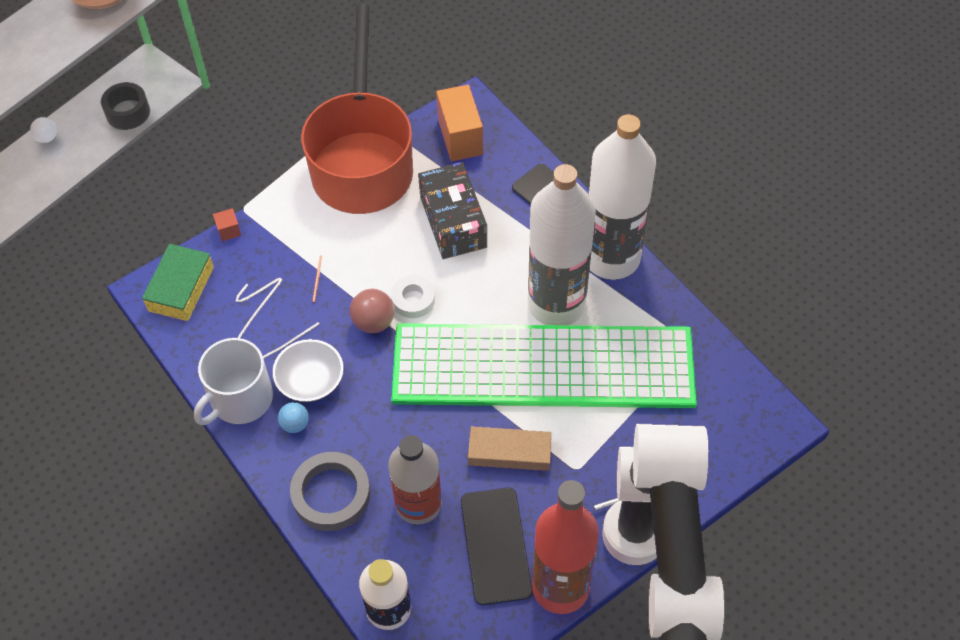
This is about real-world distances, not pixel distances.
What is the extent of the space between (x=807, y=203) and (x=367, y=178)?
1.27 m

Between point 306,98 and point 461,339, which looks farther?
point 306,98

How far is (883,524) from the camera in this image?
8.109 feet

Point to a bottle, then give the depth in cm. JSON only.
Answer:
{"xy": [385, 594], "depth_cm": 161.0}

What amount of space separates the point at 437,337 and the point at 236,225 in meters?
0.37

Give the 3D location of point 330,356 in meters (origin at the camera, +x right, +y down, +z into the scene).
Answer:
(-0.217, 0.053, 1.894)

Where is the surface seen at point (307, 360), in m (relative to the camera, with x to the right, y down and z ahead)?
(-0.252, 0.059, 1.904)

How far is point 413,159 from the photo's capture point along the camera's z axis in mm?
2104

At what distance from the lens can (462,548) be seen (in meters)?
1.75

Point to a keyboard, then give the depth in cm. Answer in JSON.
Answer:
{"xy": [543, 365], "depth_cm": 188.4}

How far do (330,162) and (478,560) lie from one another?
720 millimetres

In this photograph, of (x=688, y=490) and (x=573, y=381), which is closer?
(x=688, y=490)

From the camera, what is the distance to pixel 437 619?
5.586 feet

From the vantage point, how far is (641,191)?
1.80m

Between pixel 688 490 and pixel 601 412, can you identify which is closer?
pixel 688 490

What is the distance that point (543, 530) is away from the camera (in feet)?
5.08

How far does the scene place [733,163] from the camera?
2.93m

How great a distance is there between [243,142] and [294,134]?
0.12 meters

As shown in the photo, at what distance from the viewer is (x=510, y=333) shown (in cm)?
190.9
